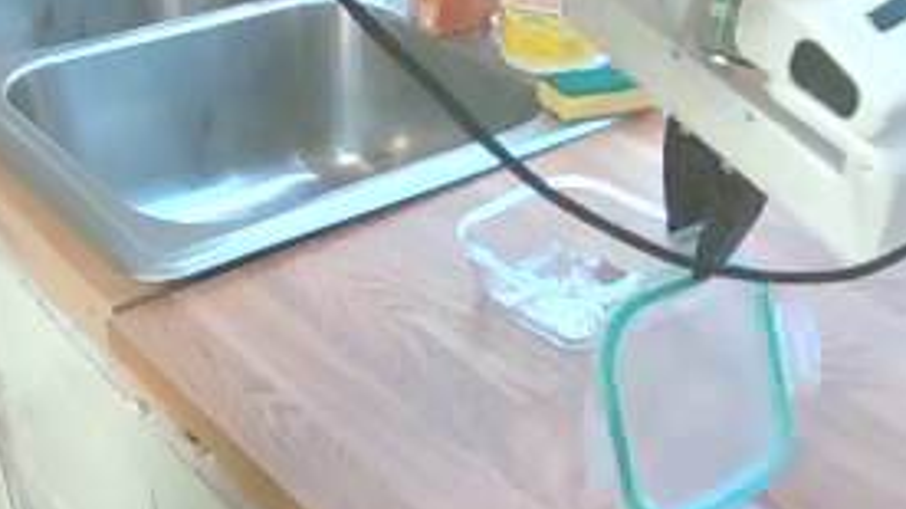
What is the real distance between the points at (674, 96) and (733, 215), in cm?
6.1
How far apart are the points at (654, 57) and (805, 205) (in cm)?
9.3
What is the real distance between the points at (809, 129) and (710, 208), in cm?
9.5
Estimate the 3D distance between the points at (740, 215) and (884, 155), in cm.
12.4
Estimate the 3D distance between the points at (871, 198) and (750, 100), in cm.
6.5
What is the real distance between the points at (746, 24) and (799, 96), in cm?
3.6
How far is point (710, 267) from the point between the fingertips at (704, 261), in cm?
1.5
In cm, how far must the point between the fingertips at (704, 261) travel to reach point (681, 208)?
3.9
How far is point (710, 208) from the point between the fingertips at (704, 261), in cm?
5.2
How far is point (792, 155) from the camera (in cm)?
52.1
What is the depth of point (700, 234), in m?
0.61
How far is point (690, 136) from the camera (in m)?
0.58
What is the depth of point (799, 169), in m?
0.52
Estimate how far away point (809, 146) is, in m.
0.51
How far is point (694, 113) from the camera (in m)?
0.56
